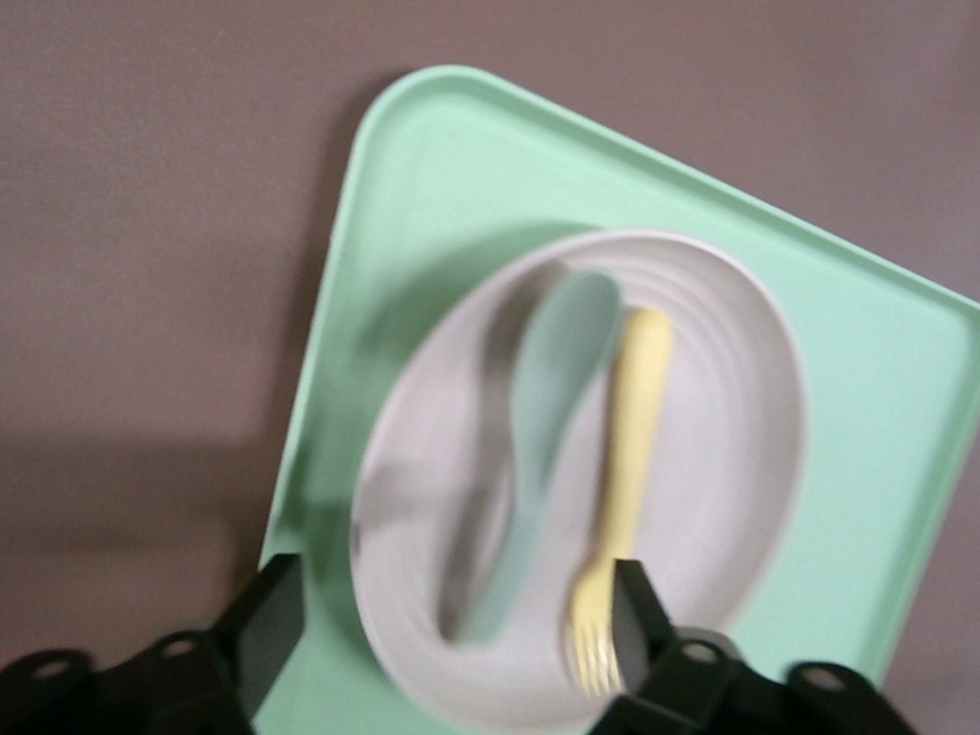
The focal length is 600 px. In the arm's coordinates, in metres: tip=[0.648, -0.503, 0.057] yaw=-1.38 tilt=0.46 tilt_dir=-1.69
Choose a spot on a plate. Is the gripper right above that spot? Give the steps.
Plate: at (434, 483)
Going straight down, the gripper lands at: (414, 537)
Gap right in the image: about 0.009 m
Gap up in the image: about 0.018 m
Image right, in the arm's axes = (cos(yaw), sin(yaw)) = (cos(-1.38), sin(-1.38)) = (0.190, -0.982)
Image up, in the arm's axes = (-sin(yaw), cos(yaw)) = (0.982, 0.190)
Move = gap right * image right + gap up * image up = 0.009 * (0.190, -0.982) + 0.018 * (0.982, 0.190) = (0.019, -0.005) m
Goal = tip + move = (0.648, -0.503) + (0.019, -0.005) = (0.667, -0.508) m
Length of the move = sqrt(0.019^2 + (-0.005)^2) = 0.01965 m
Lined up (within 0.02 m)? 0.01965 < 0.02, so yes
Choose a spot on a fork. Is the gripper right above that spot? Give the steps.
Fork: at (645, 348)
Going straight down, the gripper lands at: (414, 537)
Gap right in the image: about 0.092 m
Gap up in the image: about 0.056 m
Image right, in the arm's axes = (cos(yaw), sin(yaw)) = (cos(-1.38), sin(-1.38)) = (0.190, -0.982)
Image up, in the arm's axes = (-sin(yaw), cos(yaw)) = (0.982, 0.190)
Move = gap right * image right + gap up * image up = 0.092 * (0.190, -0.982) + 0.056 * (0.982, 0.190) = (0.072, -0.080) m
Goal = tip + move = (0.648, -0.503) + (0.072, -0.080) = (0.720, -0.583) m
Length of the move = sqrt(0.072^2 + (-0.080)^2) = 0.108 m
Lined up (within 0.02 m)? 0.108 >= 0.02, so no
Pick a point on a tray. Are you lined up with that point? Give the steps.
Tray: at (470, 172)
Going straight down, the gripper lands at: (414, 537)
Gap right in the image: about 0.027 m
Gap up in the image: about 0.118 m
Image right, in the arm's axes = (cos(yaw), sin(yaw)) = (cos(-1.38), sin(-1.38)) = (0.190, -0.982)
Image up, in the arm's axes = (-sin(yaw), cos(yaw)) = (0.982, 0.190)
Move = gap right * image right + gap up * image up = 0.027 * (0.190, -0.982) + 0.118 * (0.982, 0.190) = (0.121, -0.004) m
Goal = tip + move = (0.648, -0.503) + (0.121, -0.004) = (0.769, -0.507) m
Length of the move = sqrt(0.121^2 + (-0.004)^2) = 0.121 m
Lined up (within 0.02 m)? 0.121 >= 0.02, so no
